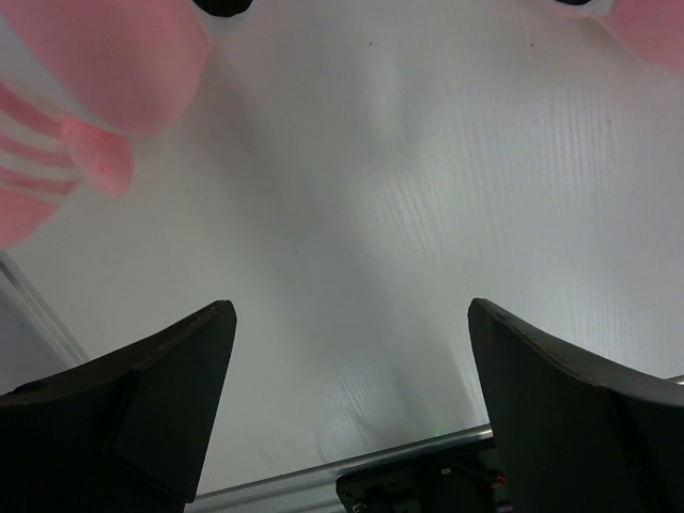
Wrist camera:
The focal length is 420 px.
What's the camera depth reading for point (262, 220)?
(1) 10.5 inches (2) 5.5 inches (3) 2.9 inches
1
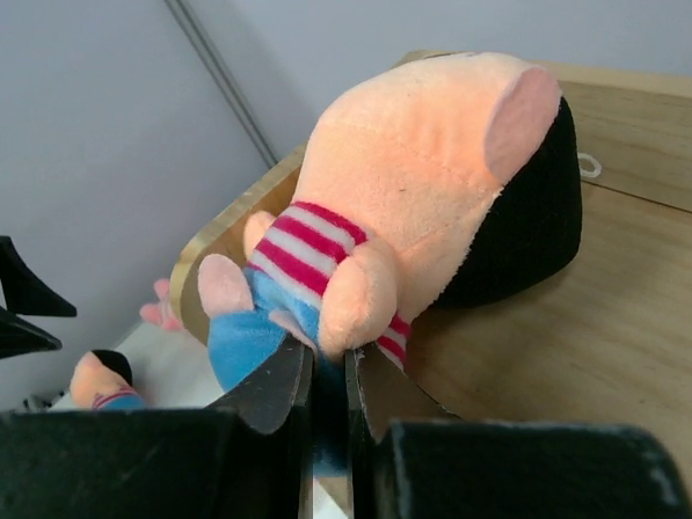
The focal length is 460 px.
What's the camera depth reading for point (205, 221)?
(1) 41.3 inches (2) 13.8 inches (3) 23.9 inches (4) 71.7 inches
1
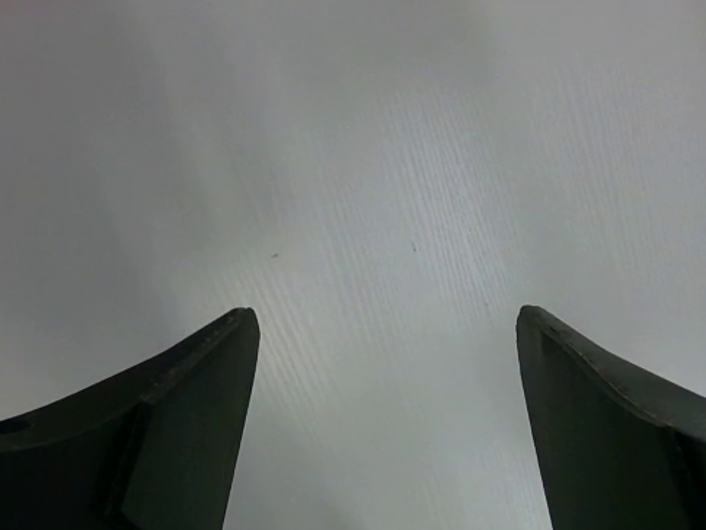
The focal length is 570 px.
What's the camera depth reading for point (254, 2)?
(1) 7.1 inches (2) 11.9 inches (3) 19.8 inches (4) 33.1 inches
2
